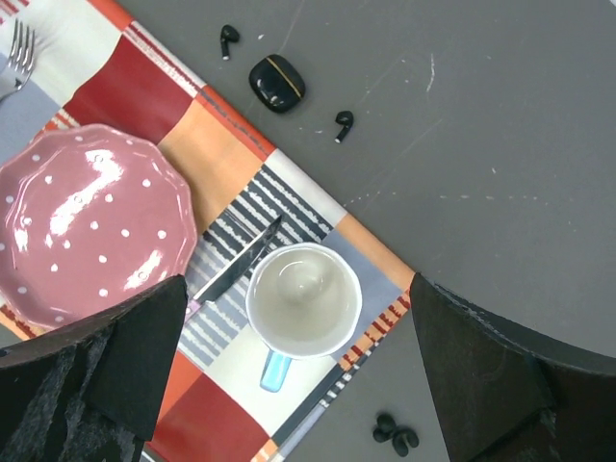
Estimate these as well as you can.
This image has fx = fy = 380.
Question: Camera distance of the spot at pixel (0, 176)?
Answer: About 34.2 centimeters

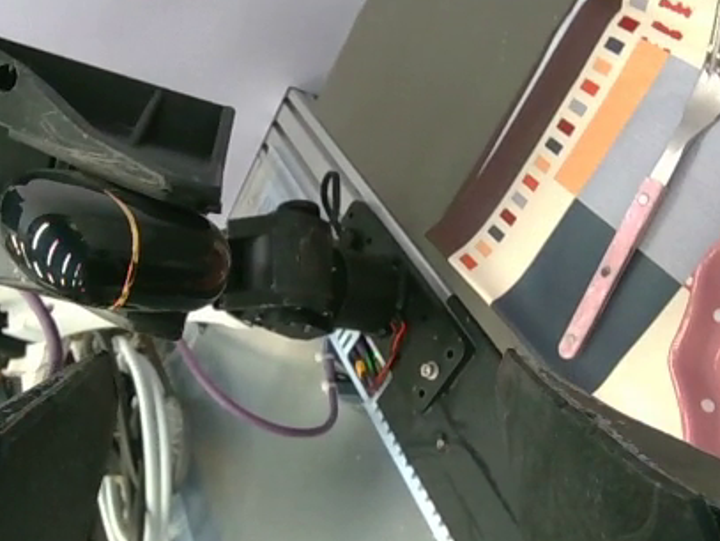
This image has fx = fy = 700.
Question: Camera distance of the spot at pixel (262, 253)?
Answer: About 47.1 centimeters

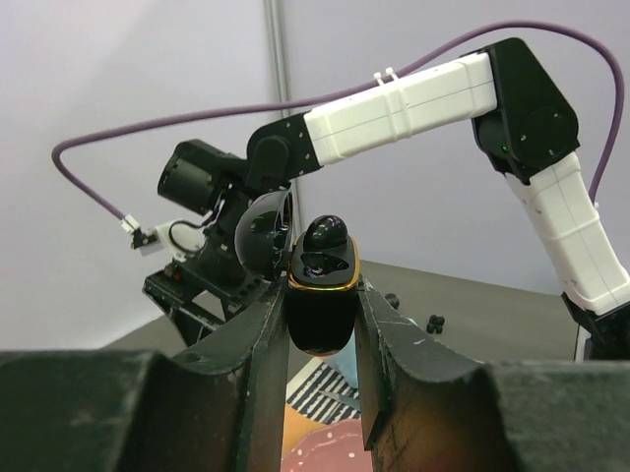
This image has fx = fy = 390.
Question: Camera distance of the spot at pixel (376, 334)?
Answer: About 9.0 centimeters

